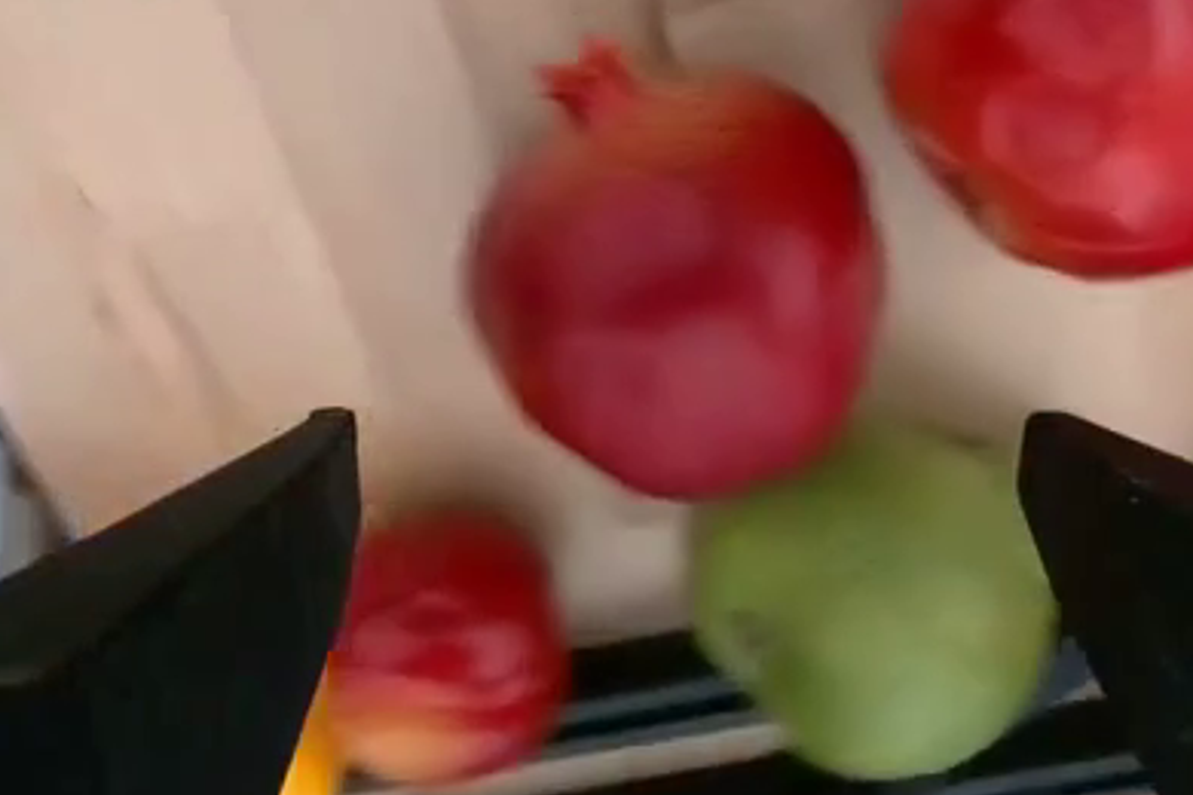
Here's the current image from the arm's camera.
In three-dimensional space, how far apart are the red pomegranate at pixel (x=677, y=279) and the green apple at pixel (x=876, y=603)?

~3.2 inches

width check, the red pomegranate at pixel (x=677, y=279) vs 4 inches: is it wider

no

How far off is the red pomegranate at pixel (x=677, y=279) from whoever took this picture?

~5.9 inches

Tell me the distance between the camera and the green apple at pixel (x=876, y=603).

~7.3 inches

